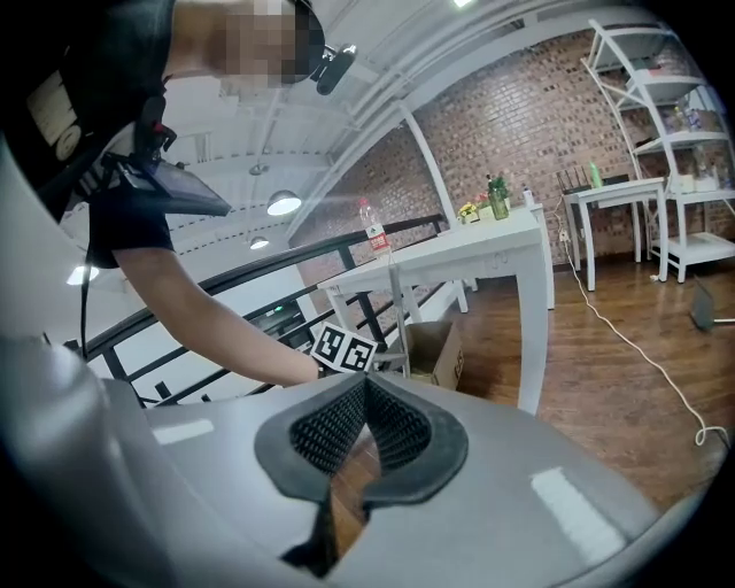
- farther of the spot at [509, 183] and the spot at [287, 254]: the spot at [509, 183]
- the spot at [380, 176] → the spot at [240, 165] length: 2.11 m
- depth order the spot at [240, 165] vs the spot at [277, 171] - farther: the spot at [277, 171]
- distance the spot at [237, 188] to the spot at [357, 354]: 4.00 m
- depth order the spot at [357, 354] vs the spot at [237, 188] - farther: the spot at [237, 188]
